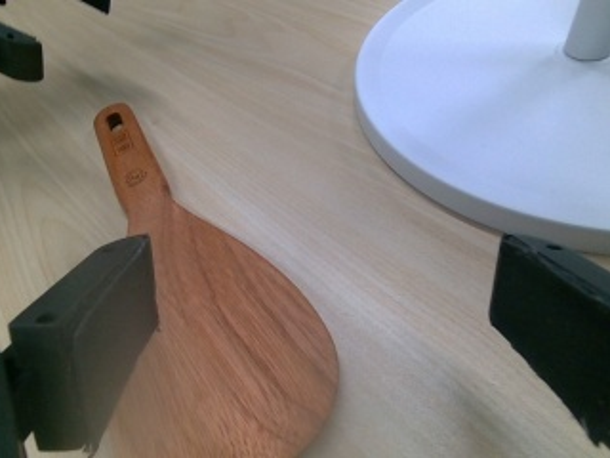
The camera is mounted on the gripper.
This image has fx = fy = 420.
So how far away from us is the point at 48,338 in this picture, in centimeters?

5.9 centimeters

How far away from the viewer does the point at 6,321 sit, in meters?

0.169 meters

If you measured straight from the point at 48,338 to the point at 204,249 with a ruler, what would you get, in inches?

4.2 inches

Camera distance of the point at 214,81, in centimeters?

25.4 centimeters

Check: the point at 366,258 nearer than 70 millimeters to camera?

no

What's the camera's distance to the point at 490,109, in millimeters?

180 millimeters

